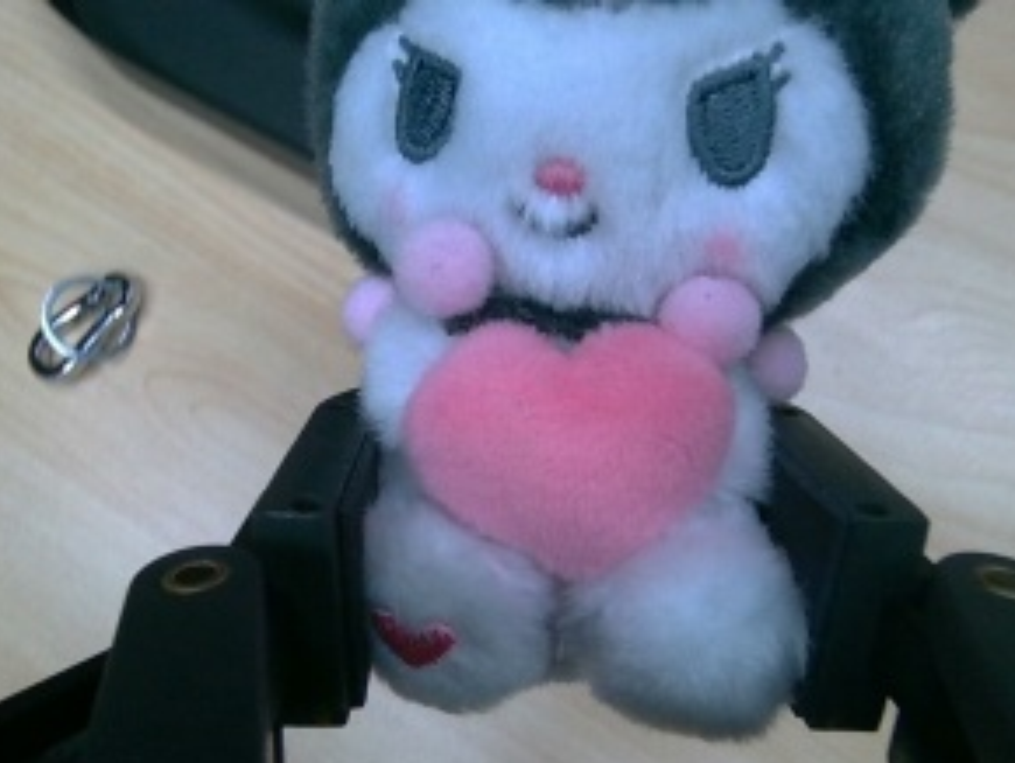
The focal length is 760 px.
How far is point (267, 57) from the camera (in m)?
0.284
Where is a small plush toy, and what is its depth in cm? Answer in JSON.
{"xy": [624, 169], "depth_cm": 7.0}
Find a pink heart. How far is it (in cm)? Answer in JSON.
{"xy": [568, 442], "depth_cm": 7.0}
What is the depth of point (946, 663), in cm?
6.3
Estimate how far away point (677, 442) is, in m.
0.071
